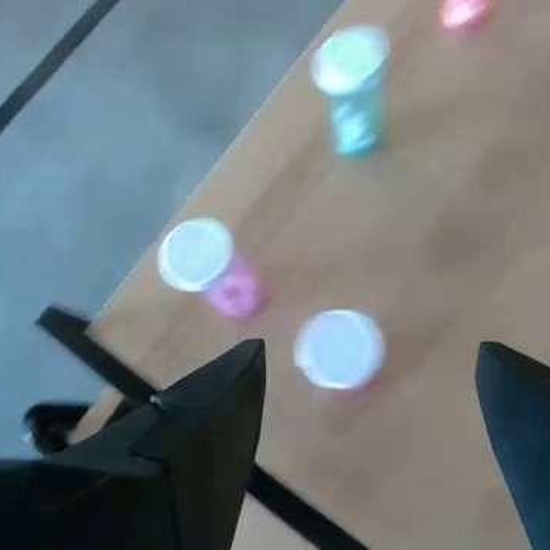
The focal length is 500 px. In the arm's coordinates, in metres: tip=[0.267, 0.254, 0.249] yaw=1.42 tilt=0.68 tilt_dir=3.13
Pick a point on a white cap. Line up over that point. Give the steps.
White cap: at (338, 352)
Where the gripper would land: (390, 405)
Offset right in the picture ≈ -0.015 m
Offset up in the picture ≈ 0.013 m
Picture right, in the arm's axes = (cos(yaw), sin(yaw)) = (cos(1.42), sin(1.42)) = (0.150, 0.989)
Picture up, in the arm's axes = (-sin(yaw), cos(yaw)) = (-0.989, 0.150)
Move = offset right * picture right + offset up * picture up = -0.015 * (0.150, 0.989) + 0.013 * (-0.989, 0.150) = (-0.015, -0.013) m
Goal = tip + move = (0.267, 0.254) + (-0.015, -0.013) = (0.252, 0.241) m
Distance to move = sqrt((-0.015)^2 + (-0.013)^2) = 0.01985 m
Lined up already (within 0.02 m)? 0.01985 < 0.02, so yes
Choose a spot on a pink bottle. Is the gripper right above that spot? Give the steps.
Pink bottle: at (202, 266)
Where the gripper would land: (390, 405)
Offset right in the picture ≈ -0.064 m
Offset up in the picture ≈ 0.045 m
Picture right, in the arm's axes = (cos(yaw), sin(yaw)) = (cos(1.42), sin(1.42)) = (0.150, 0.989)
Picture up, in the arm's axes = (-sin(yaw), cos(yaw)) = (-0.989, 0.150)
Move = offset right * picture right + offset up * picture up = -0.064 * (0.150, 0.989) + 0.045 * (-0.989, 0.150) = (-0.054, -0.057) m
Goal = tip + move = (0.267, 0.254) + (-0.054, -0.057) = (0.213, 0.197) m
Distance to move = sqrt((-0.054)^2 + (-0.057)^2) = 0.079 m
Lined up (within 0.02 m)? 0.079 >= 0.02, so no
